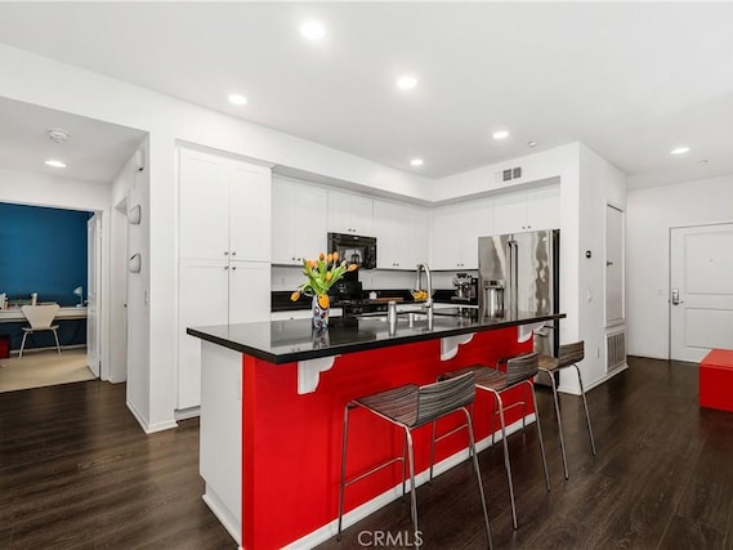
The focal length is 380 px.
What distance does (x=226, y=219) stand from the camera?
344 cm

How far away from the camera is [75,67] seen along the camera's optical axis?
2.62 meters

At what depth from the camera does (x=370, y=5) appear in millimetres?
2059

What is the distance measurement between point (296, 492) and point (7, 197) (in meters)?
4.60

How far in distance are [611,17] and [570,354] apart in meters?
2.07

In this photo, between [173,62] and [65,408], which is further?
[65,408]

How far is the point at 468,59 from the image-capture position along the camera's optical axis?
2.57m

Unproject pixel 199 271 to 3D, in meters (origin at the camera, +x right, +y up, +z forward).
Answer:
(-1.45, 0.03, 3.26)

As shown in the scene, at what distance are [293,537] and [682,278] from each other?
659cm

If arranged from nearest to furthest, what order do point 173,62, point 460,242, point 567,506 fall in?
point 567,506 → point 173,62 → point 460,242

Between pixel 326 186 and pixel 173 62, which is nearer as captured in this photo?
pixel 173 62

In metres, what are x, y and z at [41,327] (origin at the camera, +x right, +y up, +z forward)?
(-4.94, -0.80, 5.68)

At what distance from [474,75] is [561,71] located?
0.60 meters

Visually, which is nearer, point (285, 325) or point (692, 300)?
point (285, 325)

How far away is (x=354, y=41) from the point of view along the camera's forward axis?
2.36 m

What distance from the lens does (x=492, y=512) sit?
198 centimetres

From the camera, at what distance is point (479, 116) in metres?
3.47

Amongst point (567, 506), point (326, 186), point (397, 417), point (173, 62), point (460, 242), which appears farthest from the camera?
point (460, 242)

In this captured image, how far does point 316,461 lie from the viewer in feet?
5.82

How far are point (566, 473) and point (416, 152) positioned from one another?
11.3ft

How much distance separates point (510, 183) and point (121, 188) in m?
4.45

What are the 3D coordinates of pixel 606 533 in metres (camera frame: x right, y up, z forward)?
(1.14, -1.24, 1.83)

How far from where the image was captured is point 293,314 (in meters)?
4.15
